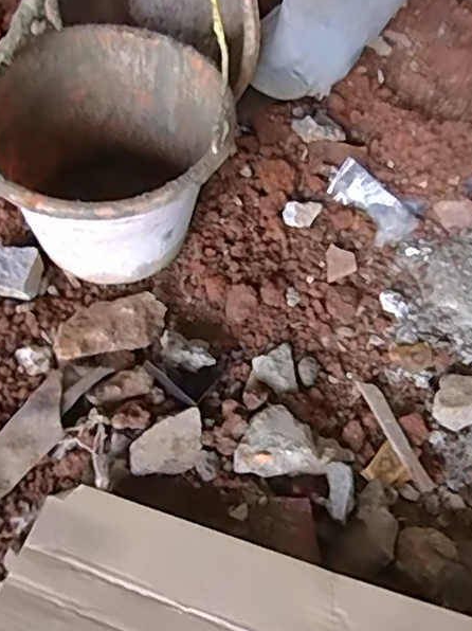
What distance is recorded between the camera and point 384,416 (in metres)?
0.647

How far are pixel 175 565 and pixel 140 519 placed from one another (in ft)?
0.163

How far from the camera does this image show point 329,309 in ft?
2.404

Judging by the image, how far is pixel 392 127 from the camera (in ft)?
2.818

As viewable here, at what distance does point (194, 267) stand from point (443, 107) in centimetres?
47.2

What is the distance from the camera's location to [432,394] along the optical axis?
67.8 cm

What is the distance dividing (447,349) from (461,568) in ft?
0.787

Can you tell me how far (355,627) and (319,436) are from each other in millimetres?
201

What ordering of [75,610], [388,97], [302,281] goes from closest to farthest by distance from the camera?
[75,610] < [302,281] < [388,97]

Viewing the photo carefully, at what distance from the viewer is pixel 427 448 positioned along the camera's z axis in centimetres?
65.2

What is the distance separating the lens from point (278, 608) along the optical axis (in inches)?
19.51

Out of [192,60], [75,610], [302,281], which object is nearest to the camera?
[75,610]

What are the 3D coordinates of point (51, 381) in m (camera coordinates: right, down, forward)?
(-0.196, 0.070, 0.620)

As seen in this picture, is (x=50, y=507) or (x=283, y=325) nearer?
(x=50, y=507)

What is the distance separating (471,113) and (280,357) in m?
0.474

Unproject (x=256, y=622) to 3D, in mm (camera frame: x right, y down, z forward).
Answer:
(17, 251, 488)

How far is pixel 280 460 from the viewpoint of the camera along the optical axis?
23.18 inches

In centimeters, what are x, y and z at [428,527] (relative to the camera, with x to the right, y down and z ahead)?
(18.8, 20.8, 59.0)

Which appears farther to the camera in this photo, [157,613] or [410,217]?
[410,217]

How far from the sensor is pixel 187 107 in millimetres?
701

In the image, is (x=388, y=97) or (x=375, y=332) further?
(x=388, y=97)

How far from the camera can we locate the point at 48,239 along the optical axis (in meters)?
0.664

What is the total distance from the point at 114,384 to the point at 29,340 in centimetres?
13.0
